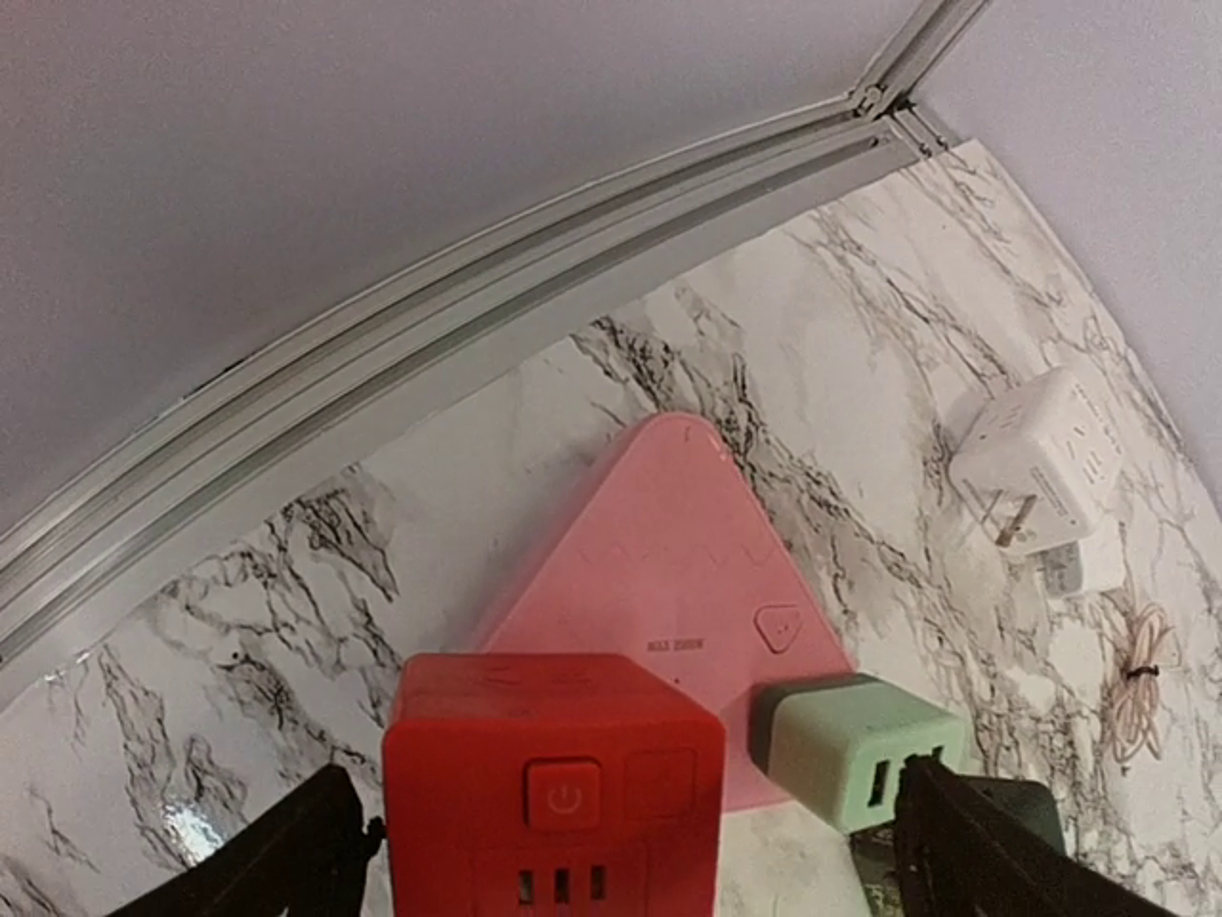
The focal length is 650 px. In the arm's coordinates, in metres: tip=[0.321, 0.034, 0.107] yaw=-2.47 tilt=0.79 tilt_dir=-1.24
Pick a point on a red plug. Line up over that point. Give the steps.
Red plug: at (554, 782)
Where the gripper would land: (618, 800)
Offset right in the image: about -0.010 m
Offset up in the image: about 0.003 m
Image right, in the arm's axes = (cos(yaw), sin(yaw)) = (cos(-2.47), sin(-2.47)) = (-0.783, -0.622)
Image up, in the arm's axes = (-sin(yaw), cos(yaw)) = (0.622, -0.783)
Move = offset right * image right + offset up * image up = -0.010 * (-0.783, -0.622) + 0.003 * (0.622, -0.783) = (0.010, 0.004) m
Target = tip + move = (0.321, 0.034) + (0.010, 0.004) = (0.331, 0.038) m
Distance to move = sqrt(0.010^2 + 0.004^2) = 0.011 m
Lined up before moving (within 0.02 m)? 0.011 < 0.02, so yes
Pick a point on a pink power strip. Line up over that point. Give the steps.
Pink power strip: at (663, 568)
Where the gripper would land: (618, 800)
Offset right in the image: about 0.029 m
Offset up in the image: about 0.048 m
Image right, in the arm's axes = (cos(yaw), sin(yaw)) = (cos(-2.47), sin(-2.47)) = (-0.783, -0.622)
Image up, in the arm's axes = (-sin(yaw), cos(yaw)) = (0.622, -0.783)
Move = offset right * image right + offset up * image up = 0.029 * (-0.783, -0.622) + 0.048 * (0.622, -0.783) = (0.007, -0.056) m
Target = tip + move = (0.321, 0.034) + (0.007, -0.056) = (0.328, -0.022) m
Distance to move = sqrt(0.007^2 + (-0.056)^2) = 0.056 m
Lined up before moving (within 0.02 m)? 0.056 >= 0.02, so no
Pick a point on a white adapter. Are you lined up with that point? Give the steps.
White adapter: at (1037, 463)
Where the gripper would land: (618, 800)
Offset right in the image: about 0.187 m
Offset up in the image: about 0.088 m
Image right, in the arm's axes = (cos(yaw), sin(yaw)) = (cos(-2.47), sin(-2.47)) = (-0.783, -0.622)
Image up, in the arm's axes = (-sin(yaw), cos(yaw)) = (0.622, -0.783)
Move = offset right * image right + offset up * image up = 0.187 * (-0.783, -0.622) + 0.088 * (0.622, -0.783) = (-0.092, -0.185) m
Target = tip + move = (0.321, 0.034) + (-0.092, -0.185) = (0.229, -0.151) m
Distance to move = sqrt((-0.092)^2 + (-0.185)^2) = 0.207 m
Lined up (within 0.02 m)? 0.207 >= 0.02, so no
